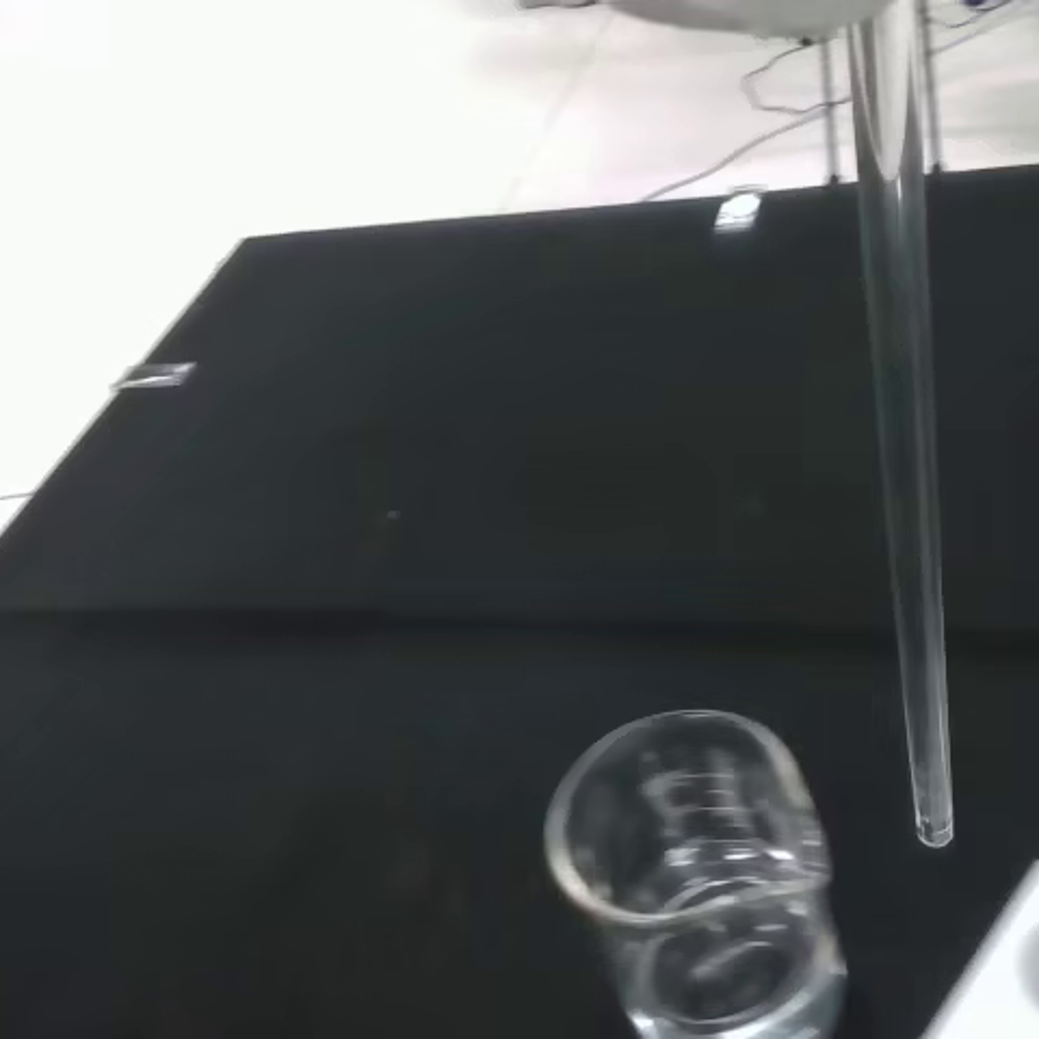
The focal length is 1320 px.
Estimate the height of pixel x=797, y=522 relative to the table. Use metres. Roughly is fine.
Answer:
0.00
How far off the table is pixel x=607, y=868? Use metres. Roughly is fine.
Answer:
0.07
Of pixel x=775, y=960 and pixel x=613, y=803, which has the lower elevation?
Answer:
pixel x=775, y=960
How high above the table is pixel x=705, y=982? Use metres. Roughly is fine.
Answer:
0.05
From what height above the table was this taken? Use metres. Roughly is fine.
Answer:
0.39
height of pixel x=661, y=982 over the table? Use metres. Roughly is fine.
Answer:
0.06
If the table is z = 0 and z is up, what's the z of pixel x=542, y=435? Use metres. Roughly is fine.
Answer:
0.00
